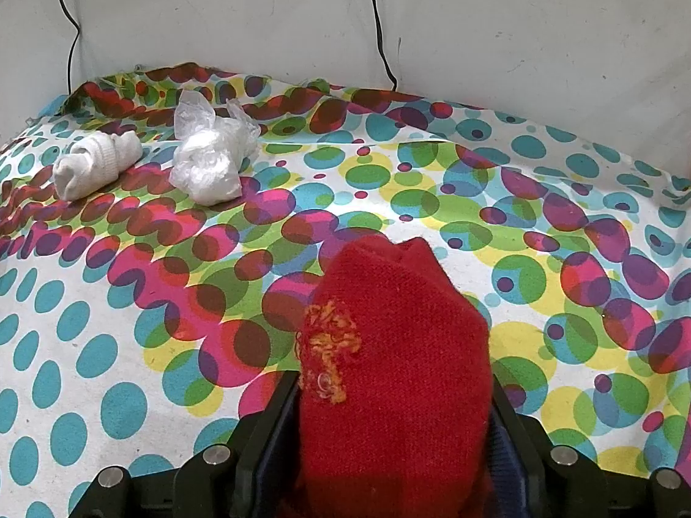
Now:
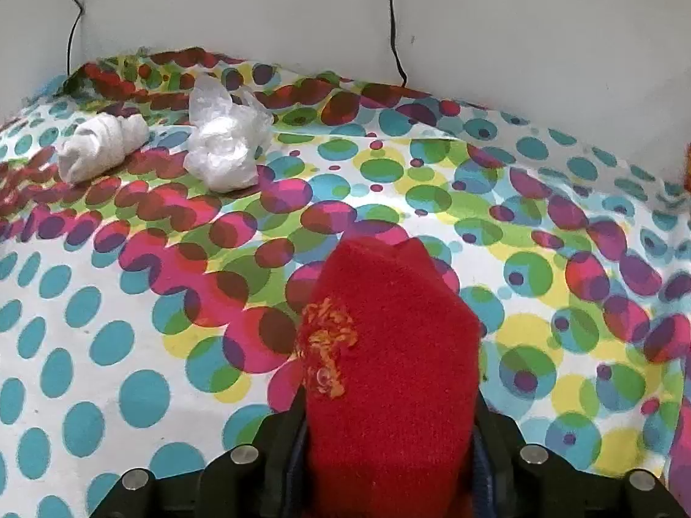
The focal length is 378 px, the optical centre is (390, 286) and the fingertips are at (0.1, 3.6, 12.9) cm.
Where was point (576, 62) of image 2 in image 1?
[569, 54]
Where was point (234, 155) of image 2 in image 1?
[216, 167]
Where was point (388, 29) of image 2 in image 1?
[375, 32]
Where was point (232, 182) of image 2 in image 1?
[216, 195]
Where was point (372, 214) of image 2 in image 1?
[354, 222]
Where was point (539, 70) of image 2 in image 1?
[531, 64]
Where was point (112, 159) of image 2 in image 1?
[106, 176]
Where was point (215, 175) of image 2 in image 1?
[199, 188]
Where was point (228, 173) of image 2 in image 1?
[212, 186]
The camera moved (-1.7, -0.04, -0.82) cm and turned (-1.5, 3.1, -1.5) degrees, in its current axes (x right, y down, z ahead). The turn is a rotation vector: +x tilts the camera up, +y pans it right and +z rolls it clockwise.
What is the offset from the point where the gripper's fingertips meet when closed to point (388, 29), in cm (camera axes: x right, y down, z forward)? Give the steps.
Same point in image 1: (375, 32)
Lens distortion: too large to triangulate
Depth ≈ 22.7 cm
Right of the camera ≈ -0.1 cm
Down from the camera ≈ -18.7 cm
Offset = (right, down, depth) - fingertips = (-0.1, -18.7, 22.7) - (0.1, 3.6, 12.9) = (-0.2, -22.3, 9.8) cm
If I closed now, would that point be between the fingertips? no
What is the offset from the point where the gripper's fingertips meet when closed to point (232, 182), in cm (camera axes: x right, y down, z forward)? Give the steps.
Same point in image 1: (216, 195)
Lens distortion: too large to triangulate
Depth ≈ 18.4 cm
Right of the camera ≈ -8.4 cm
Down from the camera ≈ -5.6 cm
Offset = (right, down, depth) - fingertips = (-8.4, -5.6, 18.4) - (0.1, 3.6, 12.9) = (-8.5, -9.2, 5.5) cm
If I closed now, would that point be between the fingertips? no
